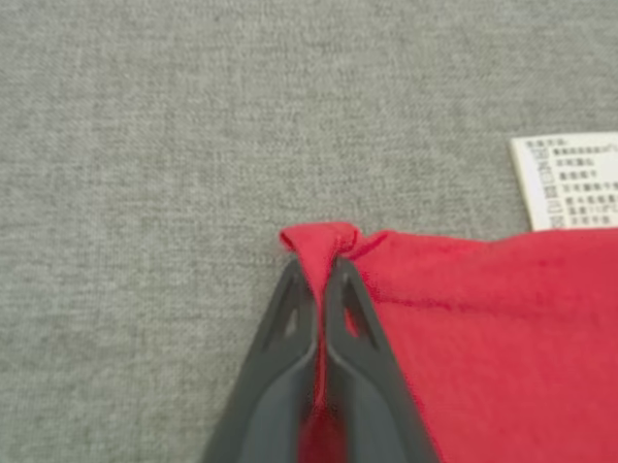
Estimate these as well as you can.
white care label pixel ... [581, 179]
3D distance between the point at [558, 261] and the point at [63, 189] ... 3.8 inches
the point at [141, 135] z distance from camera ... 4.1 inches
